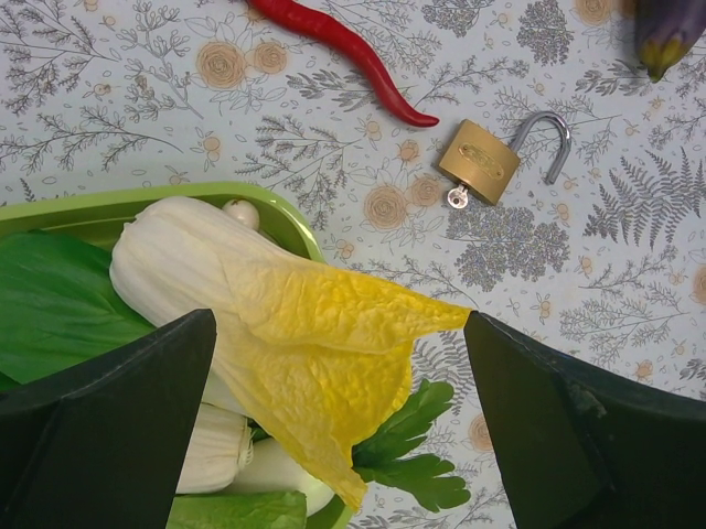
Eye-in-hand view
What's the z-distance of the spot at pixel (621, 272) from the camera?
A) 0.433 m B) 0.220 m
A)
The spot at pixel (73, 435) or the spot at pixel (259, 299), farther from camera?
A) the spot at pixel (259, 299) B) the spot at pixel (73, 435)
A)
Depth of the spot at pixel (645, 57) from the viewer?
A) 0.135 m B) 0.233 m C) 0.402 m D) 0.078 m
C)
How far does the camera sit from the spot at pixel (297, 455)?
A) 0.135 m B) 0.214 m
B)
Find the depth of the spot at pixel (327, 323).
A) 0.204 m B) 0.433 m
A)
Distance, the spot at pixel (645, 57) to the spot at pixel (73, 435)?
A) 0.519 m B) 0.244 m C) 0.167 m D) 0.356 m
A)
